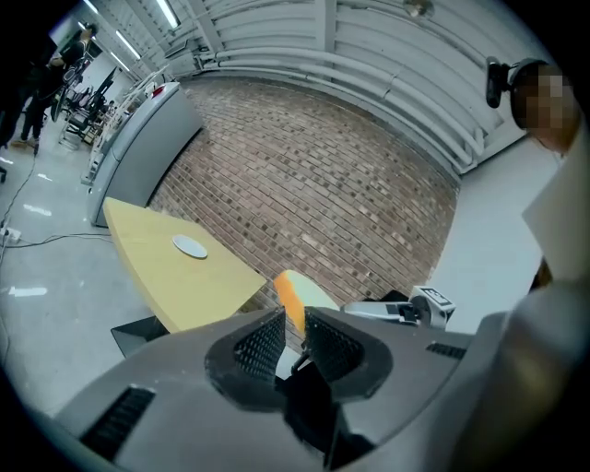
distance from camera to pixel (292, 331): 93.8 cm.
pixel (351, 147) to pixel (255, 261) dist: 125.2 cm.
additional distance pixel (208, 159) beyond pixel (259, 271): 17.1 cm.
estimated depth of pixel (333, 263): 95.8 cm.
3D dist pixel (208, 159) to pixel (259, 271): 120.7 cm.
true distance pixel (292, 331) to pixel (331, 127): 179.1 cm.
